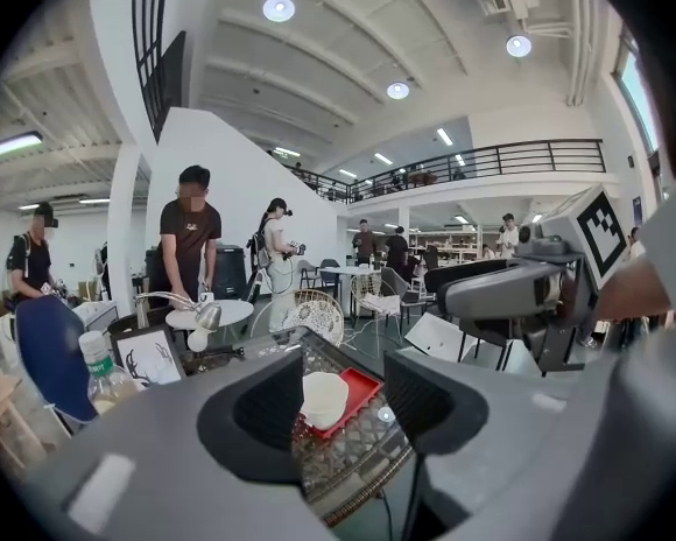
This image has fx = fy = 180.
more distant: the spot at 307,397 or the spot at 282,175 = spot at 282,175
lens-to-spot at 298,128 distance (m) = 4.832
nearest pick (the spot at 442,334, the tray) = tray
